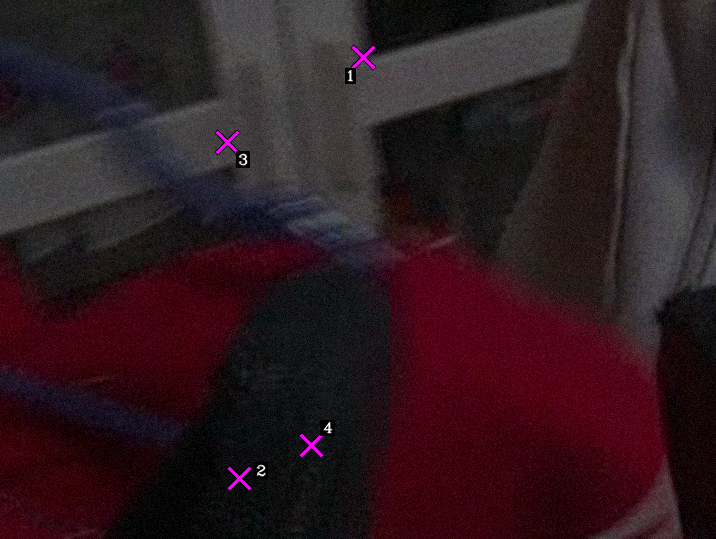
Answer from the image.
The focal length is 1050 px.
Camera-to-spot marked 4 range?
Approximately 7.1 centimeters
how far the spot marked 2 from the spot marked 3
Approximately 81.6 centimeters
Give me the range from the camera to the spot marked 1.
Approximately 91.9 centimeters
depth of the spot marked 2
Approximately 6.9 centimeters
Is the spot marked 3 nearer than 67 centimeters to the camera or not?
Nope
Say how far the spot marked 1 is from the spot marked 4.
Approximately 87.1 centimeters
